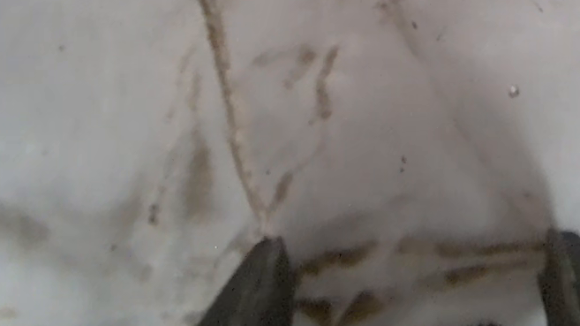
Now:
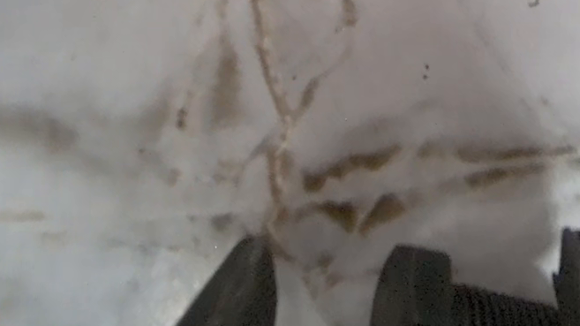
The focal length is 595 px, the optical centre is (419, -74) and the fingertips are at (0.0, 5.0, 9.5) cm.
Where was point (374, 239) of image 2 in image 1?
out of view
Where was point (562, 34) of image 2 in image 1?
[545, 125]
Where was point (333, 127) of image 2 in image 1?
[307, 222]
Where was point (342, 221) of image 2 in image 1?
[318, 319]
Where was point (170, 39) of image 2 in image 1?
[142, 133]
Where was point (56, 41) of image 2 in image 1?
[27, 137]
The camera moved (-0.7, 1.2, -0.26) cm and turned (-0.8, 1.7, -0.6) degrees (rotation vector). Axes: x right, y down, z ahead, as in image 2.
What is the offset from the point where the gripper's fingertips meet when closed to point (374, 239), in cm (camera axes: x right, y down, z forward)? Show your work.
In image 1: out of view, so can't triangulate
Depth by eye ≈ 10.0 cm
Right of the camera ≈ -0.7 cm
Down from the camera ≈ 4.9 cm
Offset = (right, down, depth) − fingertips = (-0.7, 4.9, 10.0) − (0.0, 5.0, 9.5) = (-0.7, -0.1, 0.5) cm
If I closed now, would that point be between the fingertips? yes
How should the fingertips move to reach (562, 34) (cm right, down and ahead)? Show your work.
In image 1: (545, 125)
Lens distortion: small, but non-square pixels can throw off triangulation
Depth by eye ≈ 10.1 cm
Right of the camera = (x − centre x) × depth / focal length = (562 − 419) × 10.1 / 595 = 2.4 cm
Down from the camera = (y − centre y) × depth / focal length = (34 − (-74)) × 10.1 / 595 = 1.8 cm
Offset = (right, down, depth) − fingertips = (2.4, 1.8, 10.1) − (0.0, 5.0, 9.5) = (2.4, -3.2, 0.6) cm
If I closed now, would that point be between the fingertips? no
